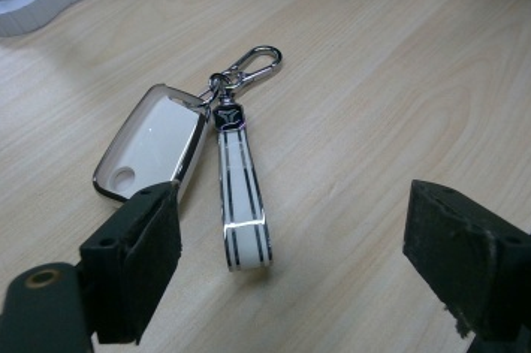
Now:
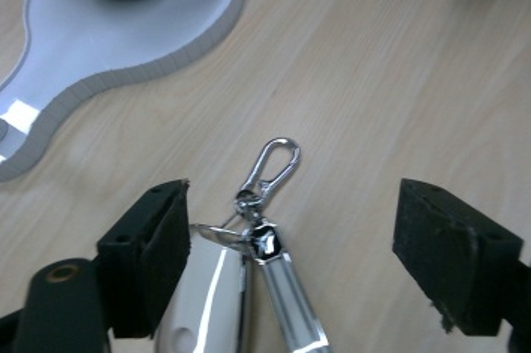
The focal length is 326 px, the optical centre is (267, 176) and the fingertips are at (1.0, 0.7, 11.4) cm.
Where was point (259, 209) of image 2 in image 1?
[232, 94]
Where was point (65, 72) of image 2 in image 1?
out of view
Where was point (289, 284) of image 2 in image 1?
[239, 152]
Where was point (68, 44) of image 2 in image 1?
out of view
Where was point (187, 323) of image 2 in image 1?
[134, 164]
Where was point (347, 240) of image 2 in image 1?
[307, 135]
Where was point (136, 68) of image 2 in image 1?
out of view
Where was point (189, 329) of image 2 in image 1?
[134, 171]
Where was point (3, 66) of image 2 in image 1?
out of view
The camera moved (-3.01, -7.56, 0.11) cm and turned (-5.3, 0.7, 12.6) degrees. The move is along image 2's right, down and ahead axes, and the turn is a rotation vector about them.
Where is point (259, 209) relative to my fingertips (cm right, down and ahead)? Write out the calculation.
Match in image 1: (232, 94)
Lens distortion: small
With the camera's turn undone = (232, 94) rotated by (5.3, -0.7, -12.6) degrees = (206, 72)
Parallax in y = 72 - 209 = -137 px
Pixels from centre = 72 - 176 = -104 px
Depth = (focal length * move down - pixels from centre * move ahead) / parallax = (326 * (-7.56) - (-104) * 0.11) / (-137) = (-2464.56 - (-11.44)) / (-137) = -2453.12 / (-137) = 17.9 cm
Right of the camera = (x - centre x) * depth / focal length = (259 - 267) * 17.9 / 326 = -0.4 cm
Down from the camera = (y - centre y) * depth / focal length = (209 - 176) * 17.9 / 326 = 1.8 cm
From the fingertips = (right, down, depth) - fingertips = (-0.4, 1.8, 17.9) - (1.0, 0.7, 11.4) = (-1.4, 1.1, 6.5) cm
Is that point where the fingertips would close? no
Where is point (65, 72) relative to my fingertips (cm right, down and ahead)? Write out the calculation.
Match in image 1: out of view, so can't triangulate
Estimated depth: about 22.0 cm
Right of the camera: about -13.9 cm
Down from the camera: about -7.1 cm
From the fingertips = (right, down, depth) - fingertips = (-13.9, -7.1, 22.0) - (1.0, 0.7, 11.4) = (-14.9, -7.8, 10.6) cm
Is that point where the fingertips would close? no
